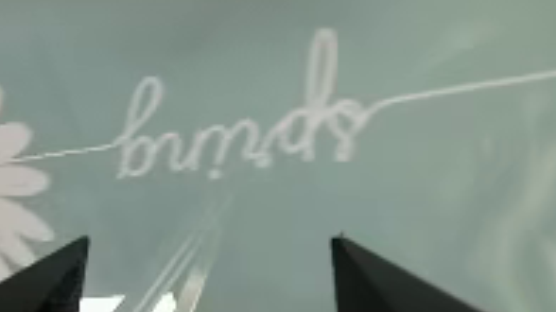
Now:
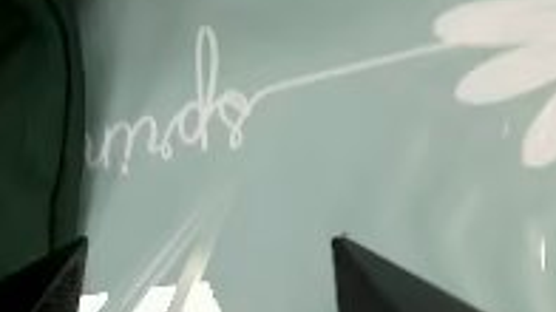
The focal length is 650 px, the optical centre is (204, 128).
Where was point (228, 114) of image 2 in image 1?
[339, 123]
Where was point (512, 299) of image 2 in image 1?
out of view
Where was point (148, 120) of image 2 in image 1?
[247, 126]
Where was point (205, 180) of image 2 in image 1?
[303, 192]
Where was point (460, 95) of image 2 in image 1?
out of view
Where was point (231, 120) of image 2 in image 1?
[341, 129]
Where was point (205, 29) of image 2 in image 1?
[327, 32]
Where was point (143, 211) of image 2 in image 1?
[227, 221]
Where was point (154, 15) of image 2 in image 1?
[270, 14]
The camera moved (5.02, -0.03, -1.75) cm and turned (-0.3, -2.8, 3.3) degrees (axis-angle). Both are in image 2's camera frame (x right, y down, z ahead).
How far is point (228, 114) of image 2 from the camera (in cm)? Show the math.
Same point in image 1: (339, 123)
Lens distortion: small
With the camera's turn undone = (339, 123) rotated by (0.3, 2.8, -3.3) degrees = (372, 111)
Disparity in x = 372 - 228 = 144 px
Pixels from centre = 372 - 204 = 168 px
Depth = (focal length * move right - pixels from centre * move ahead) / disparity = (650 * 5.02 - 168 * (-1.75)) / 144 = (3263 - (-294)) / 144 = 3557 / 144 = 24.7 cm
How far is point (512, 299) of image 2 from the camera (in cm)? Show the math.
Same point in image 1: out of view, so can't triangulate
Estimated depth ≈ 23.6 cm
